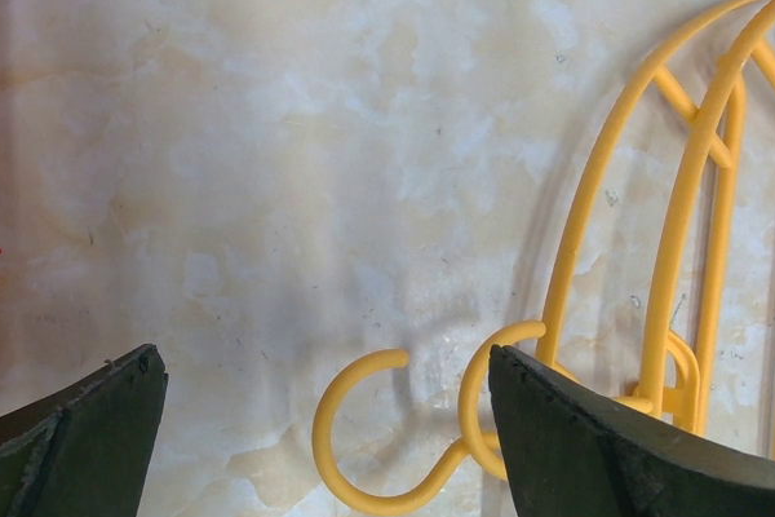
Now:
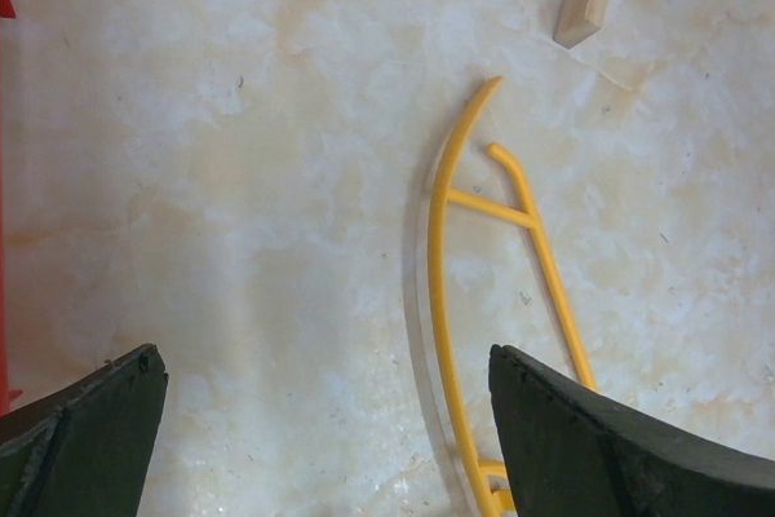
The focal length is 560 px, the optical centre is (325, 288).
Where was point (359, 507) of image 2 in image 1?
[391, 426]
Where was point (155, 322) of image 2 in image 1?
[161, 188]
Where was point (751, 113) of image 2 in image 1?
out of view
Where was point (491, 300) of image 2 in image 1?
[569, 196]
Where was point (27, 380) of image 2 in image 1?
[13, 242]
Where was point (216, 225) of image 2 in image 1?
[236, 79]
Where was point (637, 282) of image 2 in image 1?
[757, 190]
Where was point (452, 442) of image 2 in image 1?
hidden
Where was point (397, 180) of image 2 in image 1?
[460, 40]
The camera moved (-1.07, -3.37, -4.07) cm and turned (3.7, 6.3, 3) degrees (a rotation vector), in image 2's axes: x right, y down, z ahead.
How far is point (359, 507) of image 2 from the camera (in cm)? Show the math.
Same point in image 1: (391, 426)
Lens distortion: small
Corrected for the turn = (391, 426) rotated by (-3.7, -6.3, -3) degrees = (338, 462)
Disparity in y = 462 − 507 = -45 px
Pixels from centre = 462 − 288 = 174 px
Depth = (focal length × move down − pixels from centre × move ahead) / disparity = (560 × (-3.37) − 174 × (-4.07)) / (-45) = (-1887.2 − (-708.18)) / (-45) = -1179.02 / (-45) = 26.2 cm
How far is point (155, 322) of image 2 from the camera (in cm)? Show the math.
Same point in image 1: (161, 188)
Lens distortion: small
Corrected for the turn = (161, 188) rotated by (-3.7, -6.3, -3) degrees = (89, 232)
Disparity in y = 232 − 322 = -90 px
Pixels from centre = 232 − 288 = -56 px
Depth = (focal length × move down − pixels from centre × move ahead) / disparity = (560 × (-3.37) − (-56) × (-4.07)) / (-90) = (-1887.2 − 227.92) / (-90) = -2115.12 / (-90) = 23.5 cm
